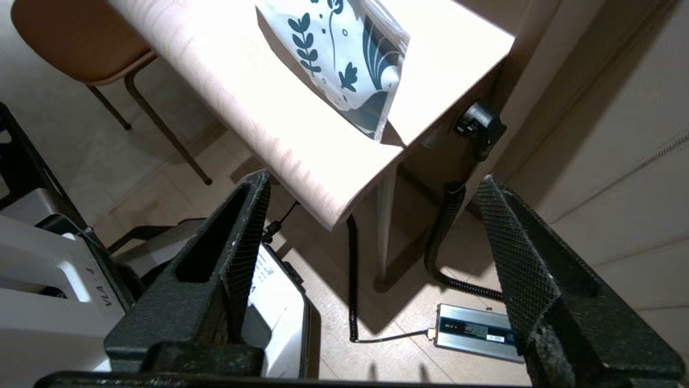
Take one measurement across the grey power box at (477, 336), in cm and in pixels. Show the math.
Real size ~ 11.3 cm
Edge pixels: (474, 354), (482, 310)
Apparent size = sqrt((482 - 474)**2 + (354 - 310)**2) = 45 px
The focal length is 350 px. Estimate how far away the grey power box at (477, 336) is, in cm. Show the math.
Distance = focal length * real size / apparent size = 350 * 11.3 / 45 = 87.9 cm
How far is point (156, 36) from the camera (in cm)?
32.9
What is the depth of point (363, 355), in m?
0.913
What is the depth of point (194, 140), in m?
1.208
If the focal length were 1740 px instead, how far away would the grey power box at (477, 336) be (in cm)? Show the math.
Distance = focal length * real size / apparent size = 1740 * 11.3 / 45 = 436.9 cm
